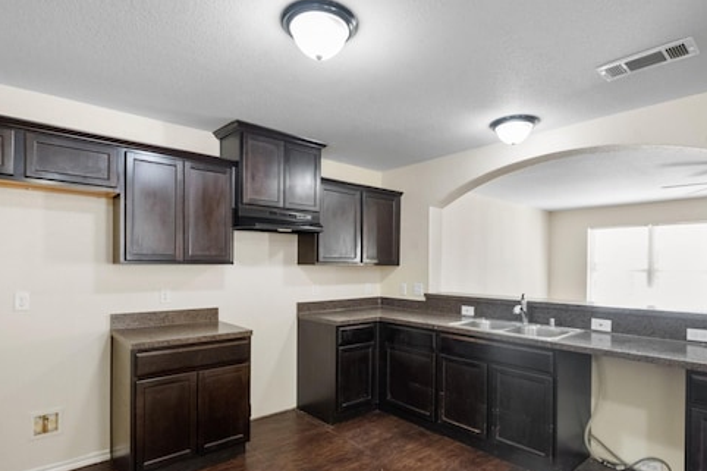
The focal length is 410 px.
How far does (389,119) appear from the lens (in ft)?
10.6

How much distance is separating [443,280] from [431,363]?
1.33 meters

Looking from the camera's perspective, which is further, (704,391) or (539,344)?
(539,344)

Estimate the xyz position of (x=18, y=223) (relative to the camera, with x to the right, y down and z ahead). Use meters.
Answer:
(-2.13, -0.06, 2.67)

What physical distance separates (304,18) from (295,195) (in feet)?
6.04

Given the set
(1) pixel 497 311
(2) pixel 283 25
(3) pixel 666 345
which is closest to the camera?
(2) pixel 283 25

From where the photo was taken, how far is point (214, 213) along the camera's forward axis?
3188 millimetres

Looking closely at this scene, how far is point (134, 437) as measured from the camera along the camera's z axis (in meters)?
2.48

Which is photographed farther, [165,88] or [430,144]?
[430,144]

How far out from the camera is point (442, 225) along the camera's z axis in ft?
15.1

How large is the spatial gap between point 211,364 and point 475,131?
273 cm

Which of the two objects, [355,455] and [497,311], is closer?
[355,455]

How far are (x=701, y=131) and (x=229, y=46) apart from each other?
9.50 feet

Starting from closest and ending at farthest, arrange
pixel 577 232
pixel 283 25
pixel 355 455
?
pixel 283 25, pixel 355 455, pixel 577 232

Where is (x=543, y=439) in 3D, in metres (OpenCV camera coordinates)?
(1.29, 1.39, 2.69)

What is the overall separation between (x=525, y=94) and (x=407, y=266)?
2258 millimetres

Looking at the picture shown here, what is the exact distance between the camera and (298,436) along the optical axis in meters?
3.30

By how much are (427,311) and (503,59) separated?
261 centimetres

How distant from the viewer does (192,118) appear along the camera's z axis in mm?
3227

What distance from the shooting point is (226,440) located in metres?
2.83

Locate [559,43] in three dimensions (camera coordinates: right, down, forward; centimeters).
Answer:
(104, -96, 215)

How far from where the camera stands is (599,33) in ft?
6.70

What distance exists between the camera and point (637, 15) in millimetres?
1894
